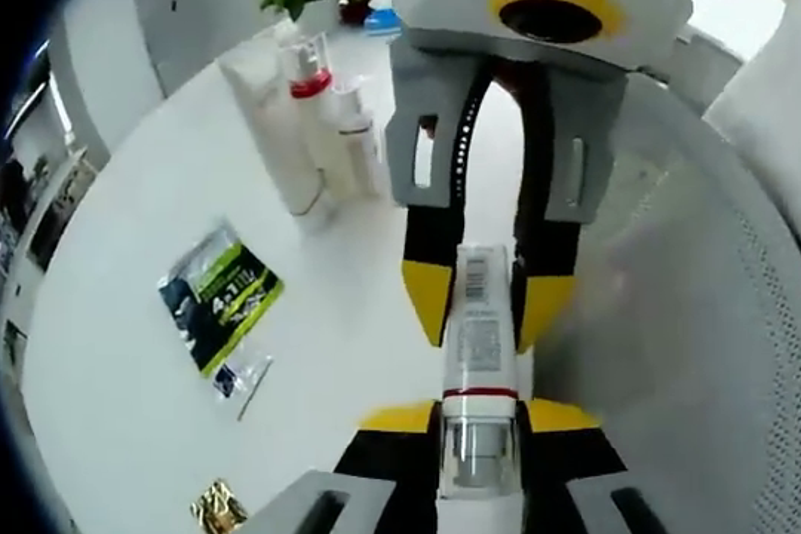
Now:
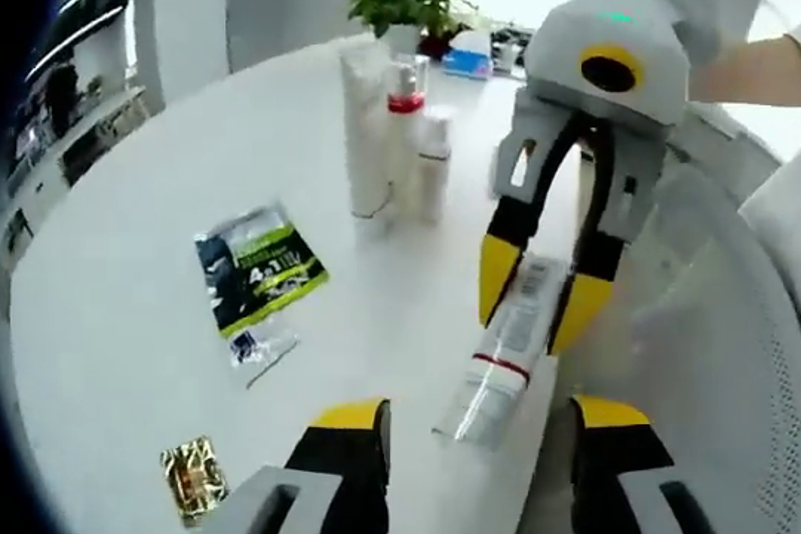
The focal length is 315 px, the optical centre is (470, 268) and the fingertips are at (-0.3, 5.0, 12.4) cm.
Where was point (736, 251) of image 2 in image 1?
[713, 173]
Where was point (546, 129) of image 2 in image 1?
[447, 94]
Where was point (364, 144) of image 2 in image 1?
[275, 142]
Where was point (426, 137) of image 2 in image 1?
[341, 112]
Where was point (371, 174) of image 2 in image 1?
[295, 168]
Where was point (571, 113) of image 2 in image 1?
[477, 61]
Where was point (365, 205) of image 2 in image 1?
[297, 202]
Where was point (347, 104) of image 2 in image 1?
[243, 108]
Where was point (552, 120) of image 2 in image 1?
[453, 79]
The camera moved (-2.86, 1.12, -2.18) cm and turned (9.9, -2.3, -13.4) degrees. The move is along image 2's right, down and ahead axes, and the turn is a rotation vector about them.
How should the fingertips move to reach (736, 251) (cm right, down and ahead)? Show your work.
In image 1: (713, 173)
Lens distortion: too large to triangulate
Depth ~ 18.2 cm
Right of the camera ~ 21.0 cm
Down from the camera ~ -1.3 cm
Offset = (right, down, depth) - fingertips = (21.0, -1.3, 18.2) - (-0.3, 5.0, 12.4) = (21.3, -6.3, 5.8) cm
If I closed now, would that point be between the fingertips? no
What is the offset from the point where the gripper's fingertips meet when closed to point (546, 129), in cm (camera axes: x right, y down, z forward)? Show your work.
In image 1: (447, 94)
Lens distortion: too large to triangulate
Depth ~ 14.7 cm
Right of the camera ~ 3.9 cm
Down from the camera ~ -7.1 cm
Offset = (right, down, depth) - fingertips = (3.9, -7.1, 14.7) - (-0.3, 5.0, 12.4) = (4.2, -12.1, 2.3) cm
If I closed now, would that point be between the fingertips? no
